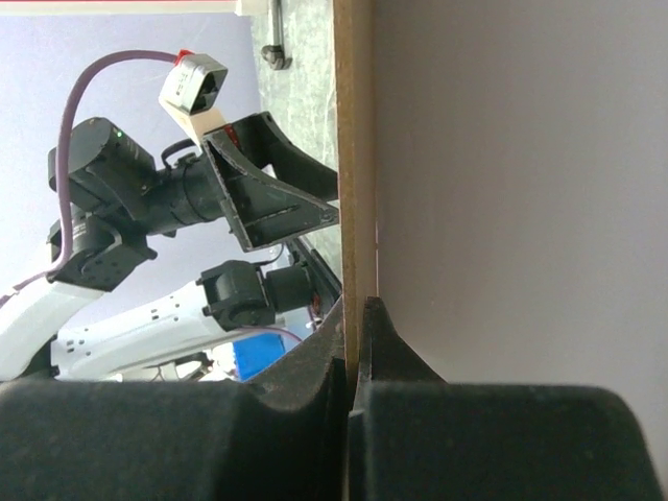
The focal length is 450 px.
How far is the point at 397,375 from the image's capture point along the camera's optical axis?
0.081m

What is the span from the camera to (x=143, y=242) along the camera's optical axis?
1.486ft

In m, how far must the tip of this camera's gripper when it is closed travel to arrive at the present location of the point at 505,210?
0.134

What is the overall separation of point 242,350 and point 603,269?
102.5cm

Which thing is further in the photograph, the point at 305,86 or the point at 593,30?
the point at 305,86

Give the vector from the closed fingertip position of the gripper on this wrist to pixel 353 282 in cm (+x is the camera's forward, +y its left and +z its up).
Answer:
(-4.8, 0.5, 1.1)

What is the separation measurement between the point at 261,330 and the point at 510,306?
0.435 metres

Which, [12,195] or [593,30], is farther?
[12,195]

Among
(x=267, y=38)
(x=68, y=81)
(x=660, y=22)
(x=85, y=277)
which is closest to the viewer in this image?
(x=660, y=22)

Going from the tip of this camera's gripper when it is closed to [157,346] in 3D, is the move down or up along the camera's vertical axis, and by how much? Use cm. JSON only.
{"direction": "down", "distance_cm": 10.2}

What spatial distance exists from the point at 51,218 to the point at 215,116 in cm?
52.3

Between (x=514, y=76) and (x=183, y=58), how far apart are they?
26.6 centimetres

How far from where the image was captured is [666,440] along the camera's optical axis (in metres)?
0.180

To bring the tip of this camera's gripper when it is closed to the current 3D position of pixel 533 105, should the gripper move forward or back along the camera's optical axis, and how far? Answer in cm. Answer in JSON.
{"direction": "forward", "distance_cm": 6.1}

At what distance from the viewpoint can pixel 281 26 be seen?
22.57 inches

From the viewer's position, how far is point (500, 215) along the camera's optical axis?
24.8 centimetres

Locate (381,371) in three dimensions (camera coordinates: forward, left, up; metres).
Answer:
(0.084, -0.009, -0.022)

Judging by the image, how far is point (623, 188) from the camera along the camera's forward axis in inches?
7.01

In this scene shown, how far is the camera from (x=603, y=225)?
0.625 feet

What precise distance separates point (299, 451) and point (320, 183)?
41.5 centimetres

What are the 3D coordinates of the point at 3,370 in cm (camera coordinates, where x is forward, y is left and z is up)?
(52.0, 35.2, -12.8)

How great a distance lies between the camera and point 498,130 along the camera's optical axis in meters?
0.234

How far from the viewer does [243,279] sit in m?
0.614

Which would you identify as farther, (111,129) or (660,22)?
(111,129)

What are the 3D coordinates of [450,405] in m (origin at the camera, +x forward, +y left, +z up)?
(0.032, -0.008, -0.011)

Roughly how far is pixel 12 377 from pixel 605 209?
60.8 cm

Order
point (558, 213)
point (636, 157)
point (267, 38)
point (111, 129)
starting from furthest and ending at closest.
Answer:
point (267, 38)
point (111, 129)
point (558, 213)
point (636, 157)
